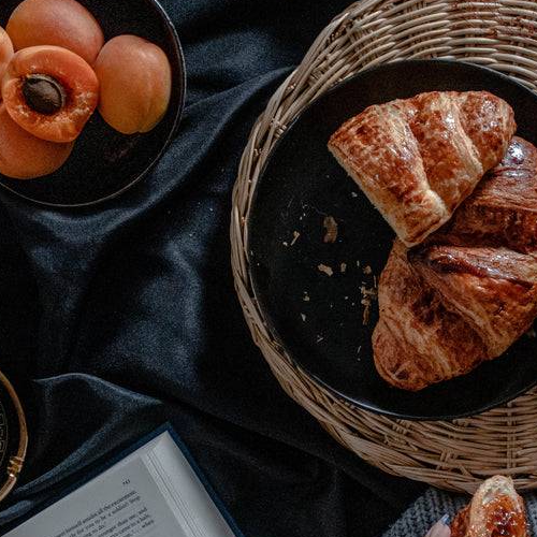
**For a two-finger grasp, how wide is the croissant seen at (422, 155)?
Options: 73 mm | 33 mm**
73 mm

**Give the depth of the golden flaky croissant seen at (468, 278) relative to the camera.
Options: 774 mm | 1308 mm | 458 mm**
774 mm

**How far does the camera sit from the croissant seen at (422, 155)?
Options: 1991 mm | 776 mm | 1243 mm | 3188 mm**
776 mm

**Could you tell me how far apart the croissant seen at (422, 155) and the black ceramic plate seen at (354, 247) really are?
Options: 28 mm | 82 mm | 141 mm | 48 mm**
82 mm

